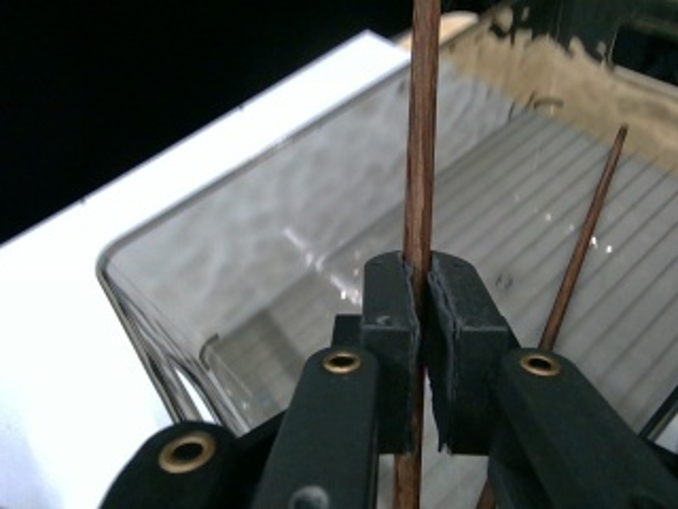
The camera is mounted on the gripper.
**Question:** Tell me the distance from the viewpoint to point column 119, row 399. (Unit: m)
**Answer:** 0.218

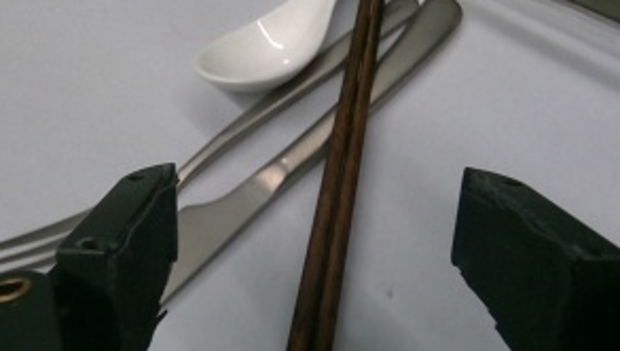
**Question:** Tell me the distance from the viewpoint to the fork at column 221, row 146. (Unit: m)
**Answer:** 0.168

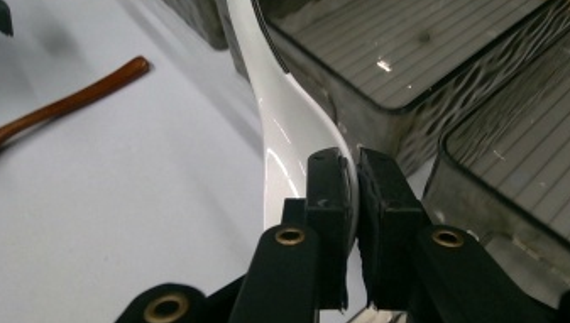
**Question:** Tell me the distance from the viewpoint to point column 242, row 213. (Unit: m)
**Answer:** 0.211

